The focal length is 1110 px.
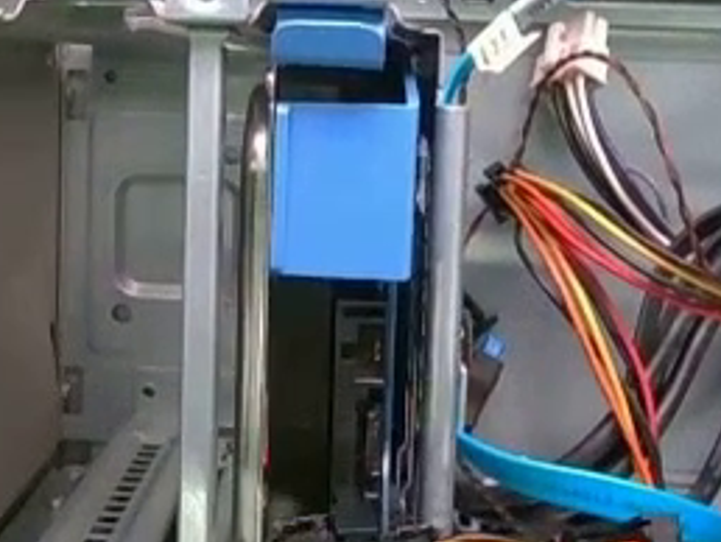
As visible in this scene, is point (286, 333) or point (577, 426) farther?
point (577, 426)

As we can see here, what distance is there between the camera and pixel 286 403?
17.7cm

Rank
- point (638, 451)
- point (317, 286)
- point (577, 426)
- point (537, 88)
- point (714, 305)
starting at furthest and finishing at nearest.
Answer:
point (577, 426) → point (537, 88) → point (638, 451) → point (714, 305) → point (317, 286)

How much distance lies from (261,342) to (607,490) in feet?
0.284

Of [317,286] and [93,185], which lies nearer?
[317,286]

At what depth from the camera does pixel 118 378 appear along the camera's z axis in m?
0.330

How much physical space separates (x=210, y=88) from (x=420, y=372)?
2.23 inches

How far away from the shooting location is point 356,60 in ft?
0.519

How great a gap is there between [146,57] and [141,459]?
0.114 m

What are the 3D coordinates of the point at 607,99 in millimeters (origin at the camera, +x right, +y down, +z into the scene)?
(69, -48, 312)

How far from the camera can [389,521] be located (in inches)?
6.92

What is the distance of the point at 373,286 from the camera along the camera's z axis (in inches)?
6.81

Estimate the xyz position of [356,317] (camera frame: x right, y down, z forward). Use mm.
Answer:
(-1, 7, 174)

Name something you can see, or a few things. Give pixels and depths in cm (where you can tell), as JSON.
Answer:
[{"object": "blue data cable", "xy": [652, 501]}, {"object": "disk", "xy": [333, 331], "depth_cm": 17.4}]

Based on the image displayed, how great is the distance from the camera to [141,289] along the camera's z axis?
32.7cm

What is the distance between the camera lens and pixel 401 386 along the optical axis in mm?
178

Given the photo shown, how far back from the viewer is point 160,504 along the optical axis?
0.894 ft

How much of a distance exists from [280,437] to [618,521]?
0.261ft
